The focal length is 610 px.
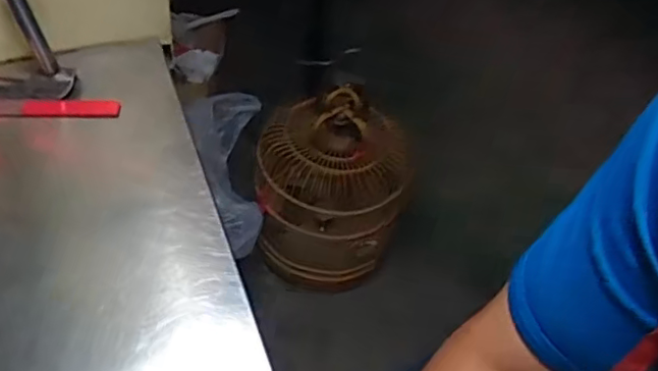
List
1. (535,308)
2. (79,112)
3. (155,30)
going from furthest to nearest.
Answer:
(155,30) > (79,112) > (535,308)

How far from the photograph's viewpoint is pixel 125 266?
1.814 feet

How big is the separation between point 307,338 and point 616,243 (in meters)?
1.151

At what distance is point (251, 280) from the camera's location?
1381mm

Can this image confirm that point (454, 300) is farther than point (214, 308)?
Yes

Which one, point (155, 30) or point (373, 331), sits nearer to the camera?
point (155, 30)

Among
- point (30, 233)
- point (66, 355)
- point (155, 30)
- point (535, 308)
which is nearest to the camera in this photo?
point (535, 308)

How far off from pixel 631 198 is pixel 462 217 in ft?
3.829

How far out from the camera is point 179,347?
0.504m

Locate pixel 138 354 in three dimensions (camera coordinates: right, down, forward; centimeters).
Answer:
(-15.5, 13.7, 49.6)

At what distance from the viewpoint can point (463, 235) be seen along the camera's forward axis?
4.752 ft

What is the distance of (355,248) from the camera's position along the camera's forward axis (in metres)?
1.416

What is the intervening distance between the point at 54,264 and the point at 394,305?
99.2 centimetres

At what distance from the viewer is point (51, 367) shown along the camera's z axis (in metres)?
0.479

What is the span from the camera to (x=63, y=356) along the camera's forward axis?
486mm

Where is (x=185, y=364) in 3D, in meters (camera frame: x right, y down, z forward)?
(-0.115, 0.144, 0.493)

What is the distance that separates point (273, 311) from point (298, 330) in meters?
0.073

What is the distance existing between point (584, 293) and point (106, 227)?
429 millimetres

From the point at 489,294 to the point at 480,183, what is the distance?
49.9 cm

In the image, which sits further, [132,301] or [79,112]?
[79,112]

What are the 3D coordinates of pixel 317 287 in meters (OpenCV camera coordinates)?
(-0.027, 0.235, 1.405)

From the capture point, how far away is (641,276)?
295 millimetres

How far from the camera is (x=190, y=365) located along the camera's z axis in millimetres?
492
